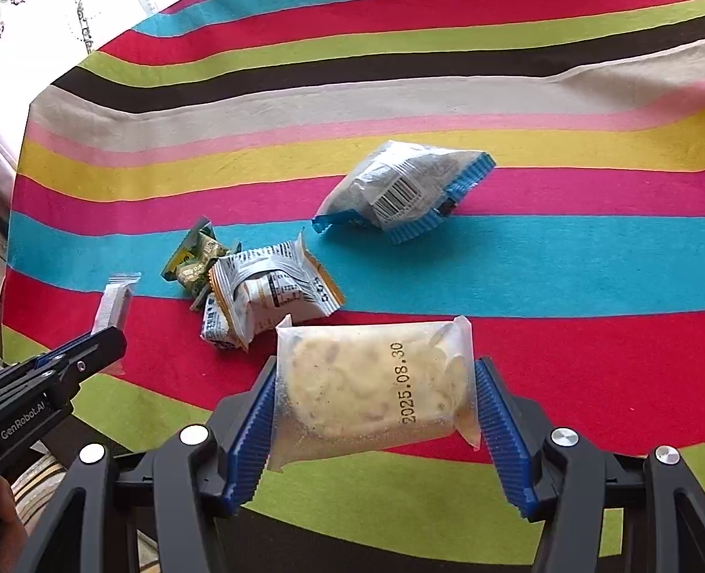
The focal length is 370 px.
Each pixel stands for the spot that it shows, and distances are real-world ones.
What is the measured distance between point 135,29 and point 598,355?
2.221ft

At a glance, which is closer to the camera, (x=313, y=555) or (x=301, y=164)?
(x=313, y=555)

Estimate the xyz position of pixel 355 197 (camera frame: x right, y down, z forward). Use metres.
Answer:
(0.001, -0.046, 0.185)

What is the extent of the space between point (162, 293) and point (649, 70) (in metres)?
0.420

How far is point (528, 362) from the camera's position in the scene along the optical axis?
0.485ft

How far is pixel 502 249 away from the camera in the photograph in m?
0.183

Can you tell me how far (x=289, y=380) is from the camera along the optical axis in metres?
0.108

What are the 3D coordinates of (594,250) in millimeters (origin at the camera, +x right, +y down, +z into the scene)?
(128, -18, 164)

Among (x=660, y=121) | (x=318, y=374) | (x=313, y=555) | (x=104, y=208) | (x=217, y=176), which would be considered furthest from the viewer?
(x=104, y=208)

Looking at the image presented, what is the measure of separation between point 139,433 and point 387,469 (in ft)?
0.517

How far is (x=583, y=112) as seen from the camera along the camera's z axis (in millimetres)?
223

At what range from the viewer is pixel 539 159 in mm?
210

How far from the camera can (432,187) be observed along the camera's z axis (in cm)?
17.7

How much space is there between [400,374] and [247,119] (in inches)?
12.63

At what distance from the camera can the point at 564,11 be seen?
25.2cm

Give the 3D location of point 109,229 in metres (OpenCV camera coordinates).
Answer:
(-0.264, -0.058, 0.330)

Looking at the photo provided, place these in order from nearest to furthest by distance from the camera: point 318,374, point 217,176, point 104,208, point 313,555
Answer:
point 318,374
point 313,555
point 217,176
point 104,208

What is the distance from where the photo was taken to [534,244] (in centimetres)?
17.8

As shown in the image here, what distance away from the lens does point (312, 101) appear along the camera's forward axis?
12.45 inches

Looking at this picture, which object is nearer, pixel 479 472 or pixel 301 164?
pixel 479 472

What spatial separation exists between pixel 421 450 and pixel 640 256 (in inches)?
5.96

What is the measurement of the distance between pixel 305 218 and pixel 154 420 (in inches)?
6.48

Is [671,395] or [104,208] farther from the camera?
[104,208]
